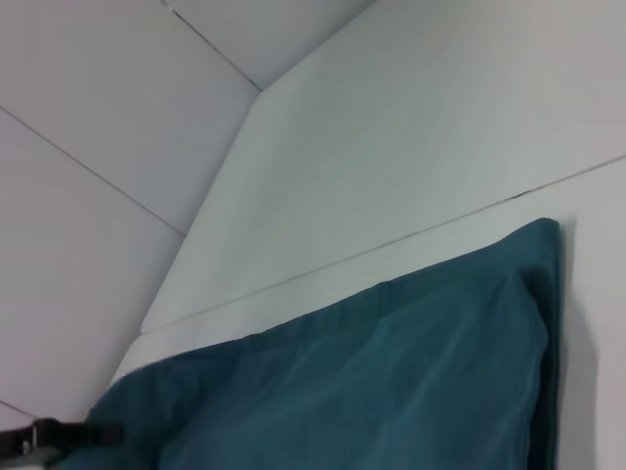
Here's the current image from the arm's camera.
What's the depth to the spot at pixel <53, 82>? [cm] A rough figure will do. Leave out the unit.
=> 99
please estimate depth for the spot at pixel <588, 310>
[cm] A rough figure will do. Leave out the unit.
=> 35
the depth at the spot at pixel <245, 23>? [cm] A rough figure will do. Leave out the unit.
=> 113
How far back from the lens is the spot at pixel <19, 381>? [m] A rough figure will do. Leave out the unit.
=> 0.87
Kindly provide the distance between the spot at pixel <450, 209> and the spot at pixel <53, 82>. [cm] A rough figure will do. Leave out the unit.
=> 76
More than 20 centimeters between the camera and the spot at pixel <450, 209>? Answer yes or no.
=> Yes.
